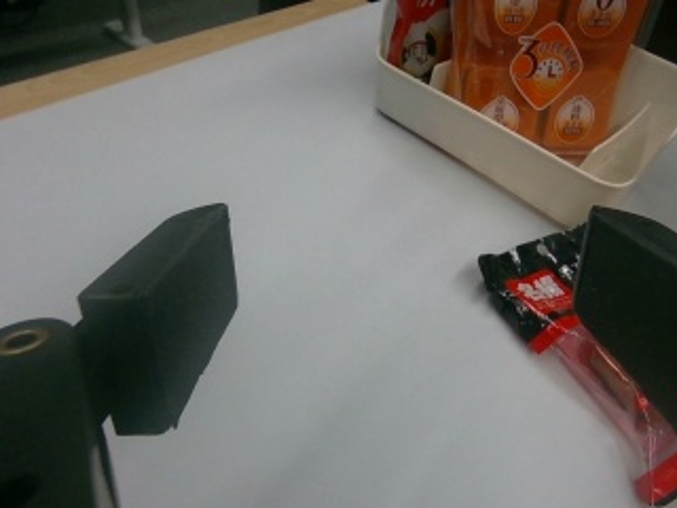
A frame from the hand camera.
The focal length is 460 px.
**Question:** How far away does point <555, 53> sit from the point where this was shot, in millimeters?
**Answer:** Close to 327 mm.

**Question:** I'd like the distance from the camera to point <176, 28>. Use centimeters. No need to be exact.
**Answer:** About 188 cm from the camera.

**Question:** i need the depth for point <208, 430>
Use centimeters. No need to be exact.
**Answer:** I'd estimate 21 cm.

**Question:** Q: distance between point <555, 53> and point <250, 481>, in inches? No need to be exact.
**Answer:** Estimated: 13 in.

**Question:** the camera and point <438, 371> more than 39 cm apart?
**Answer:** No.

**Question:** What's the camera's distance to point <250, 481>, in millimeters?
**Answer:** Estimated at 198 mm.

